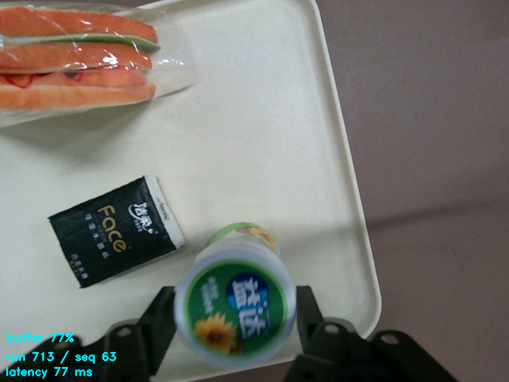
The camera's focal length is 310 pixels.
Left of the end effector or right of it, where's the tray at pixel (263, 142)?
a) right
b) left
a)
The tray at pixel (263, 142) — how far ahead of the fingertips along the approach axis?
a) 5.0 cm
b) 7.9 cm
b)
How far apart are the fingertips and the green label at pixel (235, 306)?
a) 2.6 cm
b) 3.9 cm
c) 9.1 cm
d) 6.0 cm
a)
